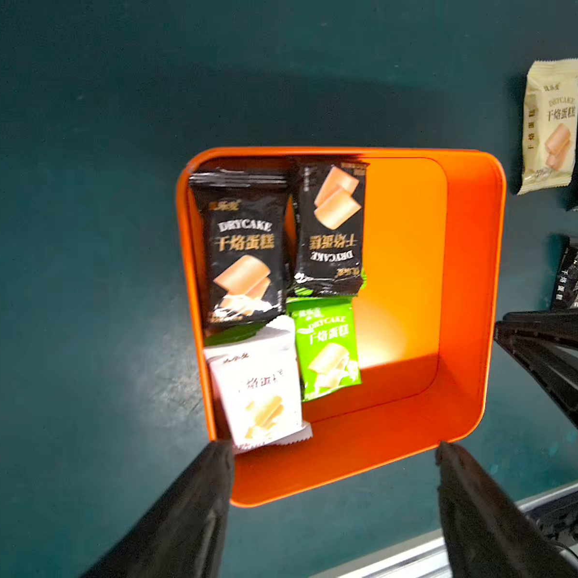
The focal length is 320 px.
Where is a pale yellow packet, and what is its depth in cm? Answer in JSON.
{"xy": [553, 93], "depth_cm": 23.9}
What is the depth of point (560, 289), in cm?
30.4
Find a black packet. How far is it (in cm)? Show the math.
Pixel: (242, 199)
Opposite edges: (205, 249), (284, 240)
Apparent span = sqrt((284 - 205)^2 + (249 - 240)^2) = 80 px
Real span ≈ 4.1 cm
Depth = focal length * real span / apparent span = 320 * 4.1 / 80 = 16.4 cm
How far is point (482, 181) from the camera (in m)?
0.208
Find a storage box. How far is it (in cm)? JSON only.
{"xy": [425, 302], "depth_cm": 25.8}
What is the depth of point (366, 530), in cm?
30.0
